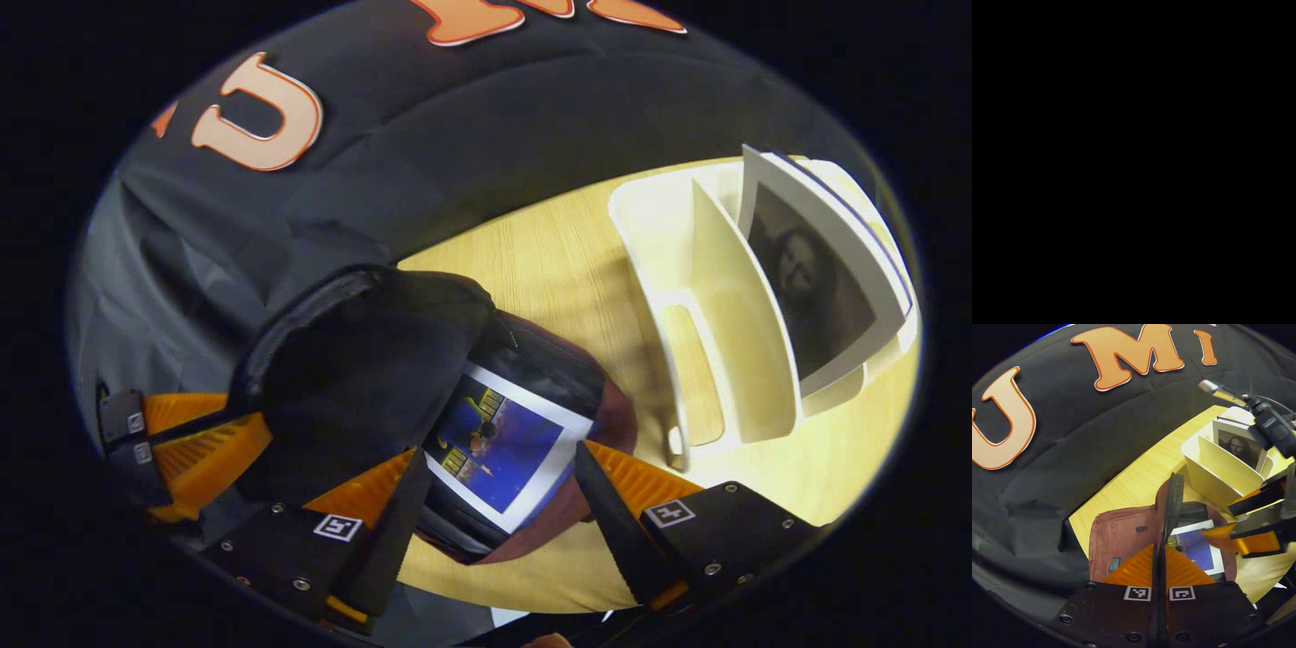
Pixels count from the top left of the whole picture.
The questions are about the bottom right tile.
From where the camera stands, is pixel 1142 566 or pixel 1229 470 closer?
pixel 1142 566

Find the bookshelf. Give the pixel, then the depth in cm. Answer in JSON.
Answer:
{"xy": [1219, 471], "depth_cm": 41.2}

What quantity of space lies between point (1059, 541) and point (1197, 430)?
885 millimetres

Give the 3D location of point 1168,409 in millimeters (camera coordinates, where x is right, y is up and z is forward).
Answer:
(140, 381, 547)

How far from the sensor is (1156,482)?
58.2 cm

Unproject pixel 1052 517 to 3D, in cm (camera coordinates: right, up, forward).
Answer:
(-36.0, -15.1, 55.6)

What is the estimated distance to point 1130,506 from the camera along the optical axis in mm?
569

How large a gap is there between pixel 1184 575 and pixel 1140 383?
0.531m

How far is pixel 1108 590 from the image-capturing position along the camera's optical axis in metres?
0.064

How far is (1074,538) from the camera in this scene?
1.944 ft

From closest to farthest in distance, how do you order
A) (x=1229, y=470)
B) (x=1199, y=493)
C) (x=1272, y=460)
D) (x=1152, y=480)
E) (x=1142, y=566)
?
(x=1142, y=566) → (x=1272, y=460) → (x=1229, y=470) → (x=1199, y=493) → (x=1152, y=480)

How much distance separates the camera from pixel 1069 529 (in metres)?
0.627

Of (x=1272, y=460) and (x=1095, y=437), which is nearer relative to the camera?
(x=1272, y=460)

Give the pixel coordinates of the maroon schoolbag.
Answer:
(1118, 535)

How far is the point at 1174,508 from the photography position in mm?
154

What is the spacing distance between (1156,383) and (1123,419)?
19.4 cm

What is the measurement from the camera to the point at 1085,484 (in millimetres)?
573

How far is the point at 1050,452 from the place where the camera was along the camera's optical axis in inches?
14.36

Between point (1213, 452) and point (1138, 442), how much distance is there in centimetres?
32.8
